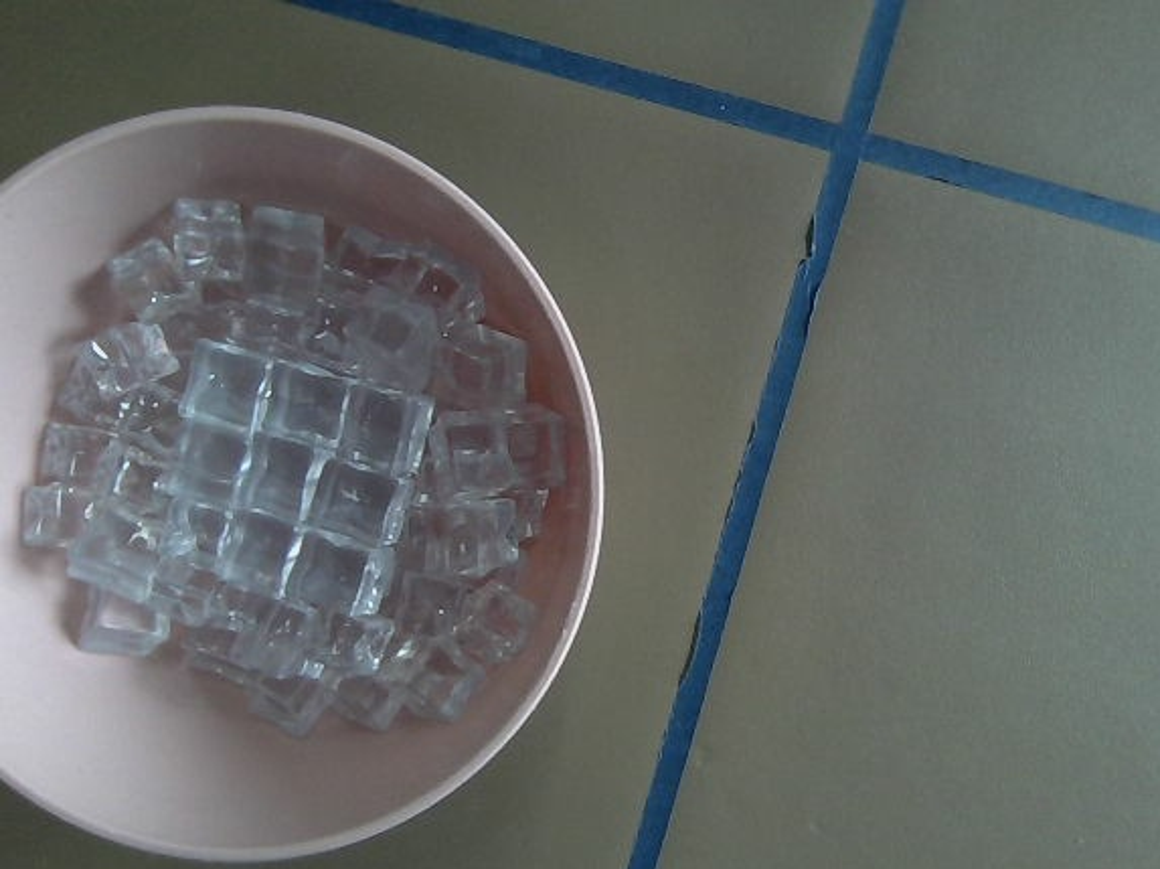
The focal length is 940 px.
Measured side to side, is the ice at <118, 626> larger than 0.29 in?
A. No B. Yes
B.
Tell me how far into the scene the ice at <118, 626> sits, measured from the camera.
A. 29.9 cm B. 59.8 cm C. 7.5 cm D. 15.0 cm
A.
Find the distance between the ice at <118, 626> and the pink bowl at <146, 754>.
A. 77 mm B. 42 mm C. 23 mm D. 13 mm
B.
